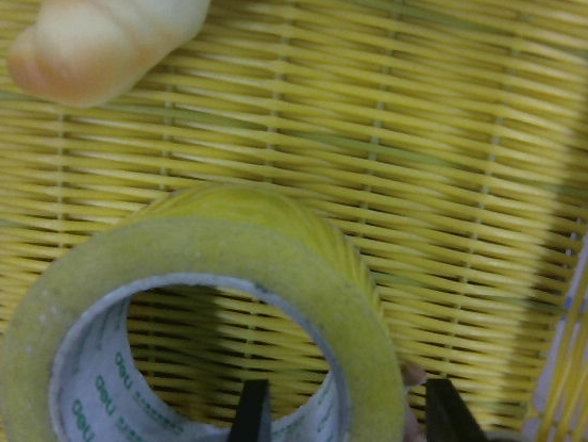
Checking pixel (120, 33) against pixel (412, 123), the one with less depth is pixel (120, 33).
From where the picture was taken, pixel (106, 137) is about 16.4 centimetres away.
From the viewpoint of this photo, pixel (63, 269) is 12.6 centimetres away.
Measured from the camera, pixel (311, 376) is 18.6 centimetres away.
The camera is separated from pixel (147, 338) by 18.4 centimetres.
The range from the camera to pixel (311, 424) is 16.4 centimetres.
The Euclidean distance from pixel (311, 376) to pixel (311, 424) measures 2.4 centimetres.
